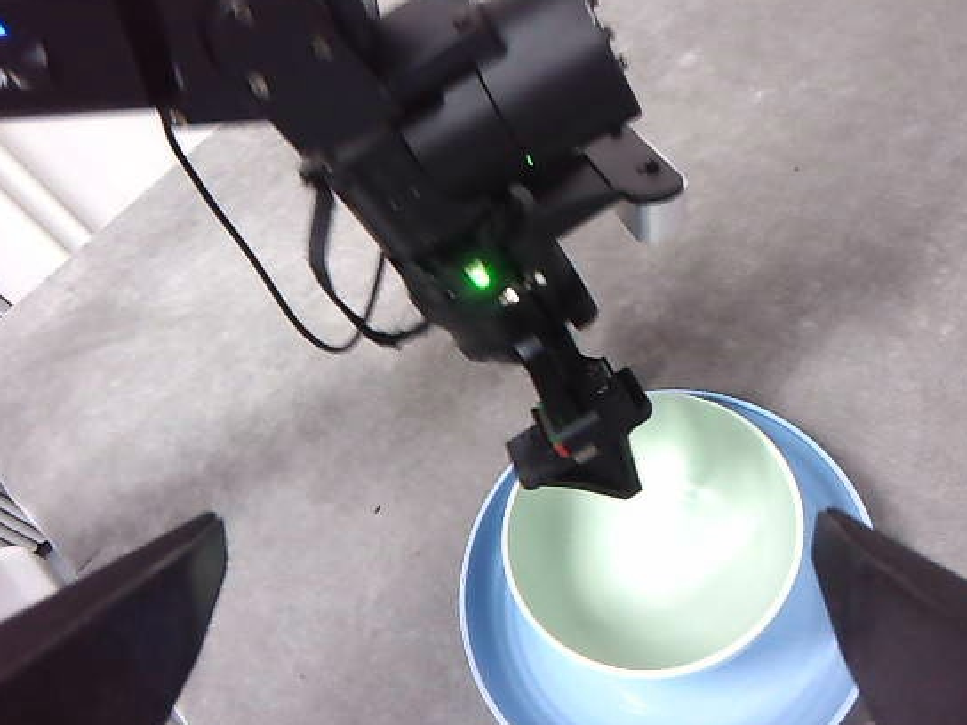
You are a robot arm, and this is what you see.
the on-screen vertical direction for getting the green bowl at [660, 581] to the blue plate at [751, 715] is down
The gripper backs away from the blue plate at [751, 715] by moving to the left.
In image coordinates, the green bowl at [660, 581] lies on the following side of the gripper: right.
